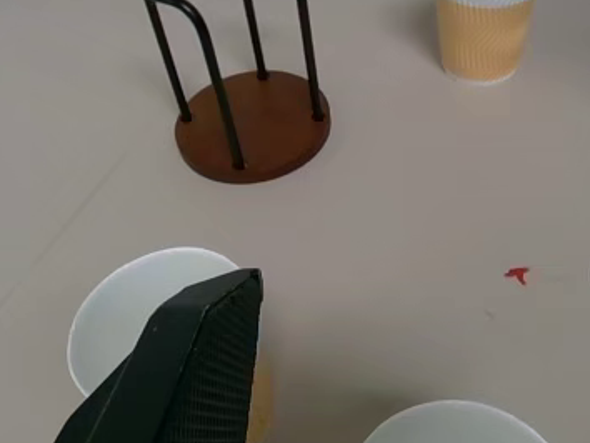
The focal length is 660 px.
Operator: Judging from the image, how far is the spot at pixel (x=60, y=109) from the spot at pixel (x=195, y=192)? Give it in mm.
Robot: 129 millimeters
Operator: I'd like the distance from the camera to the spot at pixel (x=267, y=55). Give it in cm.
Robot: 46.1 centimeters
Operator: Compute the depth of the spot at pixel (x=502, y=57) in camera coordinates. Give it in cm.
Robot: 40.4 centimeters
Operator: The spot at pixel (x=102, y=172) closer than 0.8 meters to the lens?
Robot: Yes
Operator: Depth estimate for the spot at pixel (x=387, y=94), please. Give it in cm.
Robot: 42.4 centimeters
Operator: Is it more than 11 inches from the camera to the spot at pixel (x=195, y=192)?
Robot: Yes
